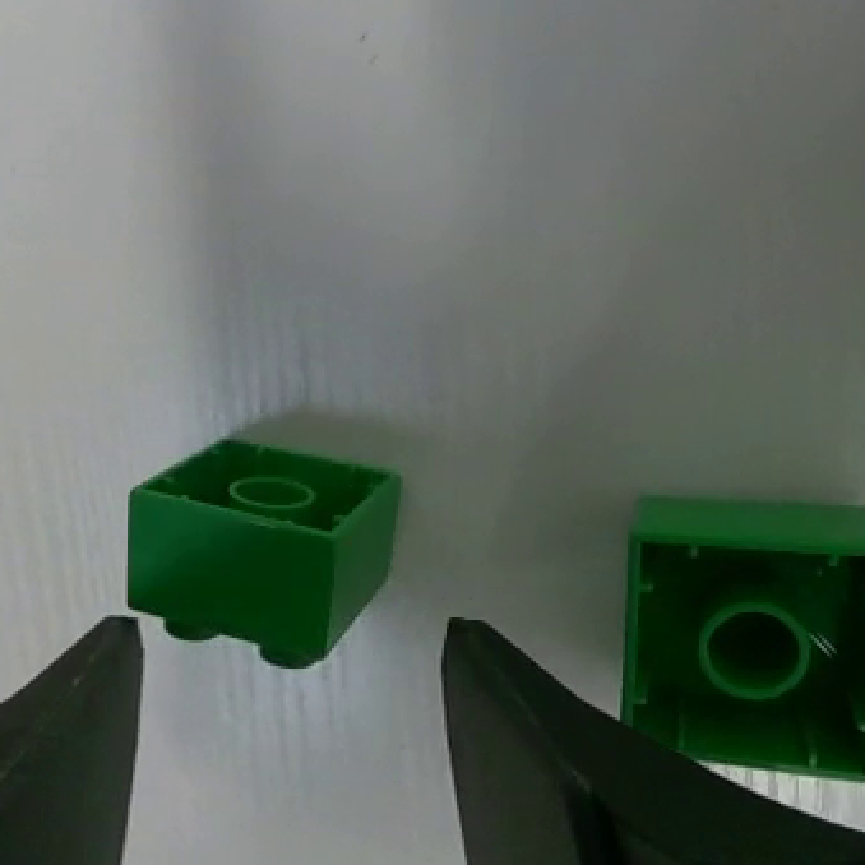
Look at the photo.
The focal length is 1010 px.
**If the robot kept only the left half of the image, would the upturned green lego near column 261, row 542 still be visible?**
yes

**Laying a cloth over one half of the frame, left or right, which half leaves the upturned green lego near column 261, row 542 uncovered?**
right

